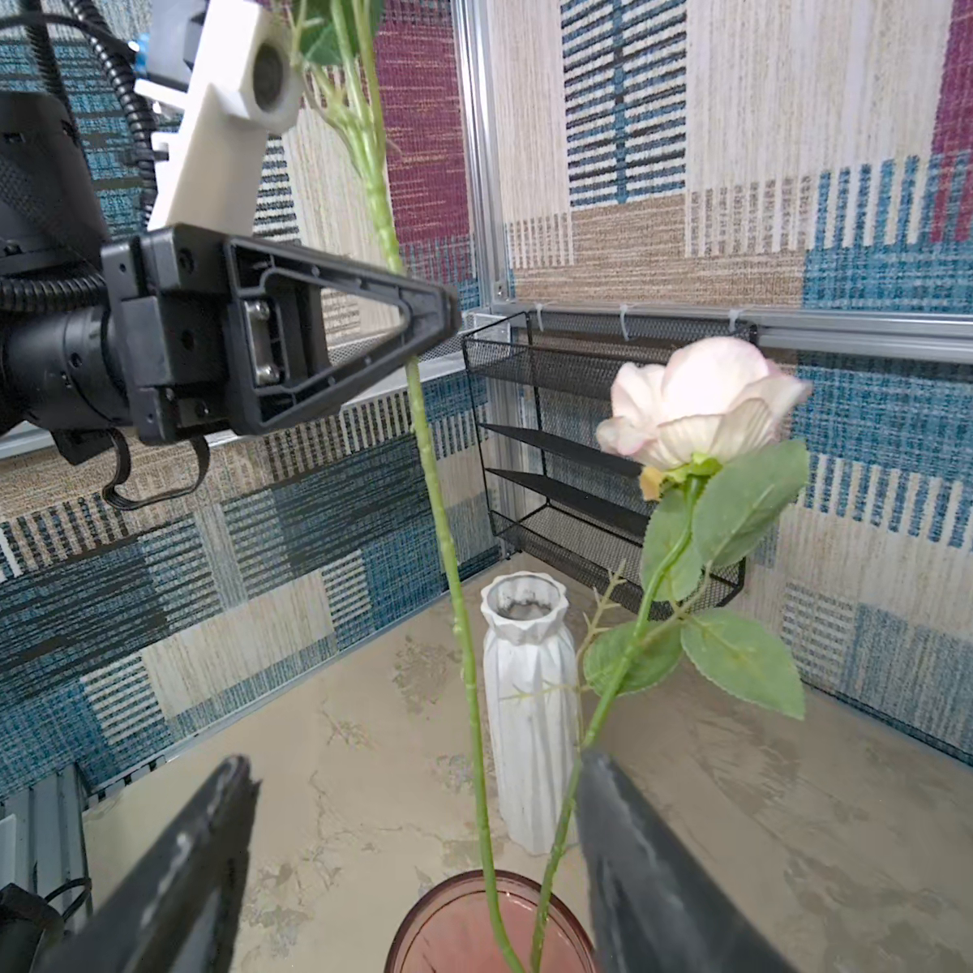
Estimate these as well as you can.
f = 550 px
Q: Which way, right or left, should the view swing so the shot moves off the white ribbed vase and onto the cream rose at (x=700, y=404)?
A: Right
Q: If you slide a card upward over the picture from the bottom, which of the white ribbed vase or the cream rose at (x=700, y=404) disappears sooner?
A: The white ribbed vase
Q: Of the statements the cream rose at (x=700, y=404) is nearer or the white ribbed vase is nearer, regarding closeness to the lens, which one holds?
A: The cream rose is nearer
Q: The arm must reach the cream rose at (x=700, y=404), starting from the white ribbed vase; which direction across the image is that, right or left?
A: Right
